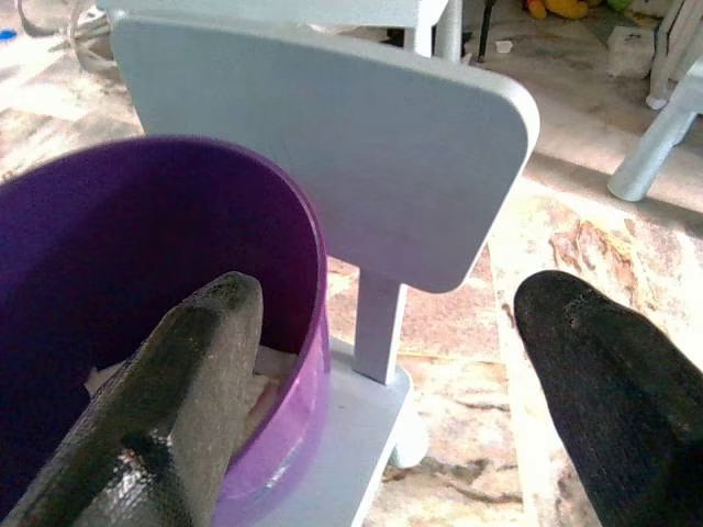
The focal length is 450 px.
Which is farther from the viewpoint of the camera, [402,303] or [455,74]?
[402,303]

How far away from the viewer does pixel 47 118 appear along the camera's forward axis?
57.76 inches

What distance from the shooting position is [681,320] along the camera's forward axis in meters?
0.858

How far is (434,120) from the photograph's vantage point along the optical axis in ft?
0.933

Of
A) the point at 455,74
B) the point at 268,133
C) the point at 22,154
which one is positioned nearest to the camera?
the point at 455,74

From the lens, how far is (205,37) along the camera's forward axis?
13.44 inches

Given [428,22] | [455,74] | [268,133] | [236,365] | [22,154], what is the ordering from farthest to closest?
[22,154] > [428,22] > [268,133] > [455,74] > [236,365]

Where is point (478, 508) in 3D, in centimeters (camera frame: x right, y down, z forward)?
(20.1, 39.2, 69.7)

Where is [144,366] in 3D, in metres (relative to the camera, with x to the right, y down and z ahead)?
(-0.030, 0.016, 0.065)

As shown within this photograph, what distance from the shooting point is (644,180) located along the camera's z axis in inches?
38.93

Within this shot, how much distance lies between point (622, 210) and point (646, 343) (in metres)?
1.129

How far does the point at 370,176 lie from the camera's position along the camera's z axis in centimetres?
33.8

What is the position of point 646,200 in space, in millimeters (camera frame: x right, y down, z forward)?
(693, -138, 1037)

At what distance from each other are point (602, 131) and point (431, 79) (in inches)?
45.04

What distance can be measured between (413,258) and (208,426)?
1.005ft

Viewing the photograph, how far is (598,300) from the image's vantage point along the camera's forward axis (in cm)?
8.0

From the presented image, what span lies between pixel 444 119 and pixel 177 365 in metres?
0.254

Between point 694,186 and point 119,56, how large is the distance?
1.216 meters

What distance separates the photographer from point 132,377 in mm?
63

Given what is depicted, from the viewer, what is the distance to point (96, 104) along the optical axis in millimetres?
1490

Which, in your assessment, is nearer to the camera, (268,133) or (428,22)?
(268,133)

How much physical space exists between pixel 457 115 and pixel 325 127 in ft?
0.343

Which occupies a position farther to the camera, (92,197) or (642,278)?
(642,278)
